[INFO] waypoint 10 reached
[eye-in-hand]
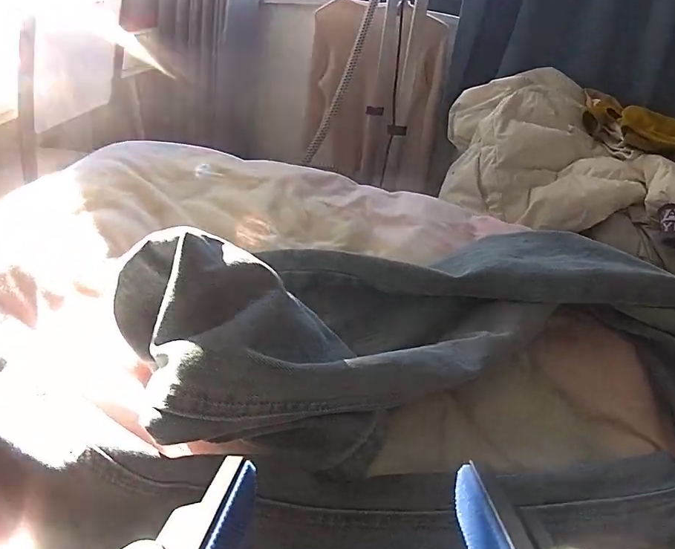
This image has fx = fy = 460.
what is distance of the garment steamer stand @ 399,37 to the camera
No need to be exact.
roughly 106 cm
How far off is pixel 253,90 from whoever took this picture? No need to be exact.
roughly 152 cm
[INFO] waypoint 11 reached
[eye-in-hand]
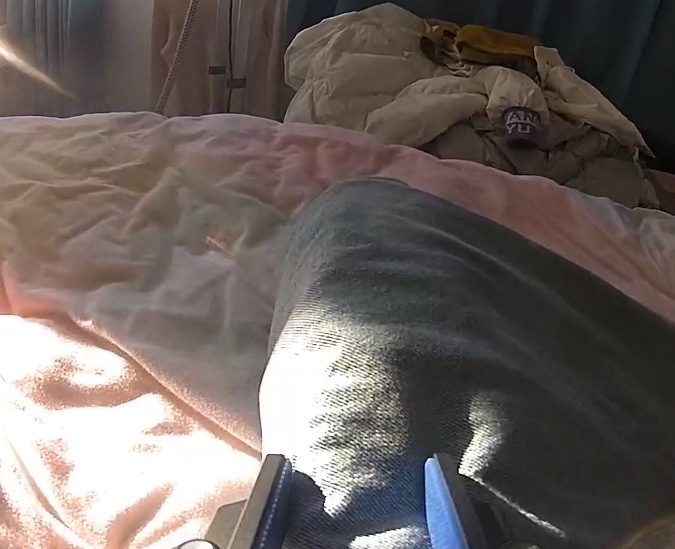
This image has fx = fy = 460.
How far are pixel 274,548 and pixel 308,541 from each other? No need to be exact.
roughly 2 cm
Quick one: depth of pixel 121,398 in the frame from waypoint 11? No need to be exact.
roughly 21 cm
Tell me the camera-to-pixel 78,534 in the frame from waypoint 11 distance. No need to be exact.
roughly 15 cm
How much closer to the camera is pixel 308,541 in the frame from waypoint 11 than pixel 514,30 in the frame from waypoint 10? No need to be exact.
100 cm
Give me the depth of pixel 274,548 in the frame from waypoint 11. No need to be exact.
roughly 8 cm
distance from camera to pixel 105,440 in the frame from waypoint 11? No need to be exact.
roughly 18 cm
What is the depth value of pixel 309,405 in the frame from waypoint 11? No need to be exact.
roughly 13 cm
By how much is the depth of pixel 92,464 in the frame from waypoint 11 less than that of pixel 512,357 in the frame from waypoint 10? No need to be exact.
13 cm
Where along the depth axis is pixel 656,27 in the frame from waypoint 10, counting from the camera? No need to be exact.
roughly 92 cm
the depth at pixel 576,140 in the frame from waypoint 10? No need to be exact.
roughly 89 cm
